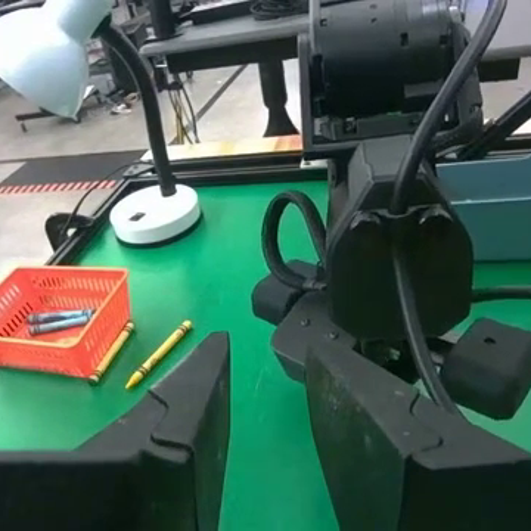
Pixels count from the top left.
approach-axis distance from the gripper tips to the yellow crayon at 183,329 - 0.328 m.
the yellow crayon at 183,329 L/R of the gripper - Left.
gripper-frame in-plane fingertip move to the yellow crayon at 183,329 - Left 0.053 m and down 0.162 m.
